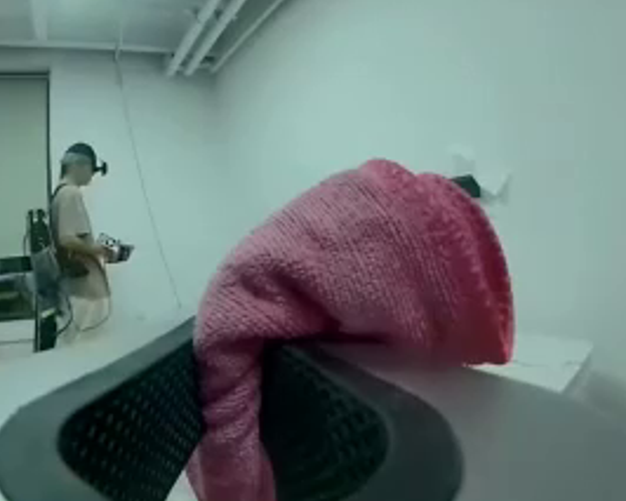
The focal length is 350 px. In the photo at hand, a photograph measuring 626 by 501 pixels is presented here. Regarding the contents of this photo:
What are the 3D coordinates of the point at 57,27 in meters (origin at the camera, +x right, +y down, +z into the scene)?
(-1.992, -1.691, 1.961)

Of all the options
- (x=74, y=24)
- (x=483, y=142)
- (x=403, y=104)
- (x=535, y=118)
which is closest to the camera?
(x=535, y=118)

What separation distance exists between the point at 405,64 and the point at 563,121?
725 mm

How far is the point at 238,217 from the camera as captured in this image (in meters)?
3.119

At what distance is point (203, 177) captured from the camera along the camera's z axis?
118.21 inches

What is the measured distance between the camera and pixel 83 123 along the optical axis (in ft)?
7.869

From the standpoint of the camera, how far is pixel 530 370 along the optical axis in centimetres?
107.6

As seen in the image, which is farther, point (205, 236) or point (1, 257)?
point (205, 236)

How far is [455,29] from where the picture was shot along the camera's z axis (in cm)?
124.9

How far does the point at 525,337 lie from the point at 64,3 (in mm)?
3310

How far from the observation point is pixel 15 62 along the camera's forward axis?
78.92 inches

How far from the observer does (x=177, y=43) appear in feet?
8.518

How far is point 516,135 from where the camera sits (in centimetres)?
121.3

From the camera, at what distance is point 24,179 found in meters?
2.172

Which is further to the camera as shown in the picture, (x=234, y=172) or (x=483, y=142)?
(x=234, y=172)

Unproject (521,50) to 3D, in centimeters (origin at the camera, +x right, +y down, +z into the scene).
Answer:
(78.2, -65.8, 109.5)

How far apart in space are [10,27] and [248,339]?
3.330 m

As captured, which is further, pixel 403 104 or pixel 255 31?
pixel 255 31

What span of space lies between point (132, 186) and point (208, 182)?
669mm

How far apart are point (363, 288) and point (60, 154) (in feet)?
10.111

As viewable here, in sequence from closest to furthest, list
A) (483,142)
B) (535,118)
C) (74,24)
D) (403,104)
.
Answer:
(535,118) → (483,142) → (403,104) → (74,24)

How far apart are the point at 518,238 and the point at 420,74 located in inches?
31.06

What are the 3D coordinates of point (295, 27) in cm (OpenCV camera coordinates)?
(-6.7, -140.8, 198.1)
